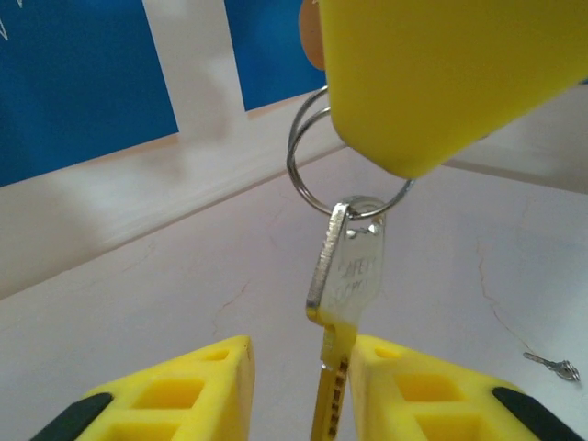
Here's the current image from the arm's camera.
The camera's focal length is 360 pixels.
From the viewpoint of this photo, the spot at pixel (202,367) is 7.4 cm away.
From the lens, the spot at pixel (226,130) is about 59.8 cm away.
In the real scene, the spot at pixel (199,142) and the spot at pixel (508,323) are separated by 47.5 cm, point to point.
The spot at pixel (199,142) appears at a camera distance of 57.2 cm.
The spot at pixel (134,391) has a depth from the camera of 6.5 cm.
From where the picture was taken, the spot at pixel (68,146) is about 45.4 cm away.
